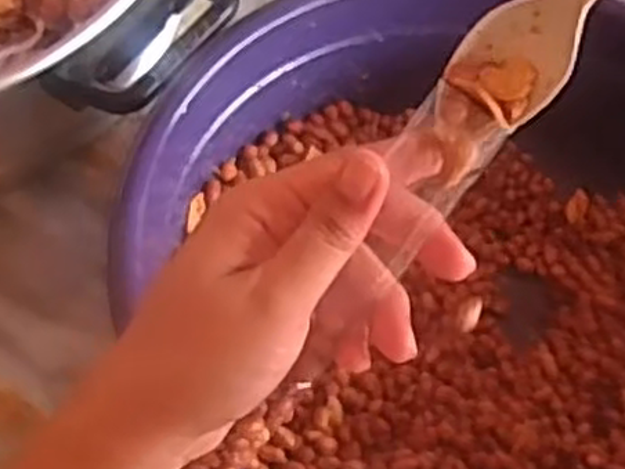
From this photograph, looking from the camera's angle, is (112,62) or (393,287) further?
(112,62)

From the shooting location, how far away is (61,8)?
504 millimetres

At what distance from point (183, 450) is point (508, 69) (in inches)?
6.26

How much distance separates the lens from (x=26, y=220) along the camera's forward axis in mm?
562

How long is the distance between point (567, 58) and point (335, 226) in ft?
0.284

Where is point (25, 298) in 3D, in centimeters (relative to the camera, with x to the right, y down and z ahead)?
(-16.7, 3.7, 53.7)

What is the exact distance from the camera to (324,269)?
0.297 meters

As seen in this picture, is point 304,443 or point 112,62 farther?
point 112,62

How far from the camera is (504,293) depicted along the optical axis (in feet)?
1.770

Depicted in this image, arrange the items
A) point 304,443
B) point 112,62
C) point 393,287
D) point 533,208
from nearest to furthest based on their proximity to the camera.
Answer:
1. point 393,287
2. point 304,443
3. point 112,62
4. point 533,208

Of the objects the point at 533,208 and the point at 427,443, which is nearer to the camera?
the point at 427,443

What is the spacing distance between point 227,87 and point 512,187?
18.5 cm

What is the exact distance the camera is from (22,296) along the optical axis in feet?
1.762

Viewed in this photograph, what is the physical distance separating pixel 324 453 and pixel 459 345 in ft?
0.351

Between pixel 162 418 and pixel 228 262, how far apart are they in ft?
0.173

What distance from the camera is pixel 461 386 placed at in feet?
1.594

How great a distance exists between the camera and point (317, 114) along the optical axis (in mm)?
560

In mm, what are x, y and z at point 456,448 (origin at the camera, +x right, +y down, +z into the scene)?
(70, 105, 459)

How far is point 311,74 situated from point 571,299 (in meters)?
0.192

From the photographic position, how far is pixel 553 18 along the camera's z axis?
0.298 metres

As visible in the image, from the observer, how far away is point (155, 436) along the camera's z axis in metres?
0.286

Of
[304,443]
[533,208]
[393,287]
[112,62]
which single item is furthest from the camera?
[533,208]

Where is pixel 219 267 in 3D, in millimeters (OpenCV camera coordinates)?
(-29, 10, 293)
